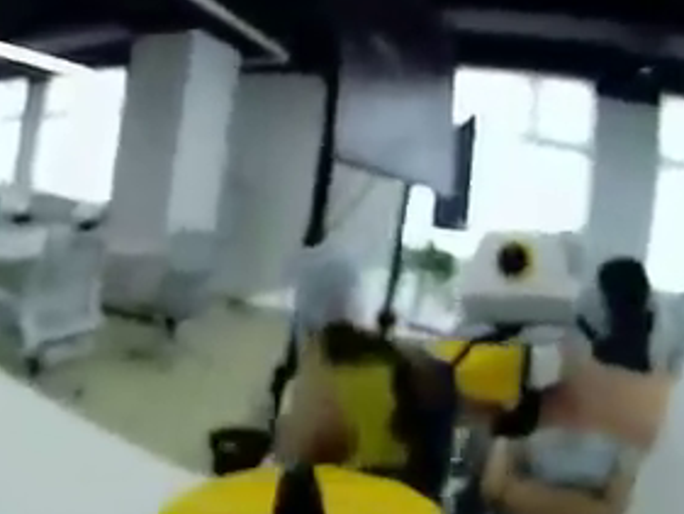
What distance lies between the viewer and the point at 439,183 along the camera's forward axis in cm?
101.9

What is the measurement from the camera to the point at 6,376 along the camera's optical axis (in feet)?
3.112

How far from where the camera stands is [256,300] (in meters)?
5.136

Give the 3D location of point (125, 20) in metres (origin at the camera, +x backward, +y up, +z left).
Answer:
(-4.182, 2.225, 1.991)

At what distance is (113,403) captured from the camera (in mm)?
2572

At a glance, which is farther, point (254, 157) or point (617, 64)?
point (254, 157)

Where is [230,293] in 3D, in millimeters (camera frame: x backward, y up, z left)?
(-5234, -377, 1148)

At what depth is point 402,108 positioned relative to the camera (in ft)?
2.656

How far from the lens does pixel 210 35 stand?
4.244 meters

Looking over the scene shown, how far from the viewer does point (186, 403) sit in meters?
2.790

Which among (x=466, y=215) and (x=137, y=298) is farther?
(x=137, y=298)

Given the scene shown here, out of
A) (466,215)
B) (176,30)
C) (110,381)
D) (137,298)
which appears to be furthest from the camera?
(176,30)

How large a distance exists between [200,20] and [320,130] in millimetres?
1561

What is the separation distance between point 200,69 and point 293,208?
160.3cm

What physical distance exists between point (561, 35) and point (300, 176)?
2756 mm

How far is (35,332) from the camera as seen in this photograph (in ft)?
6.482

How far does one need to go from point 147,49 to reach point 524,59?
3396mm

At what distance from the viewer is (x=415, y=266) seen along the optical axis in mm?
3659

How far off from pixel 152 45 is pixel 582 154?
3.977m

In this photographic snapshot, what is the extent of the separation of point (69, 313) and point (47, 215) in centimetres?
223.3

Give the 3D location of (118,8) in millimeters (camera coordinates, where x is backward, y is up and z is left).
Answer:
(-3909, 2221, 1951)

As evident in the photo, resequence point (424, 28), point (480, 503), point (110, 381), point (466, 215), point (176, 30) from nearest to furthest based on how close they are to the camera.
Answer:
point (424, 28) → point (480, 503) → point (466, 215) → point (110, 381) → point (176, 30)

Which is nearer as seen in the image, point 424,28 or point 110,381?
point 424,28
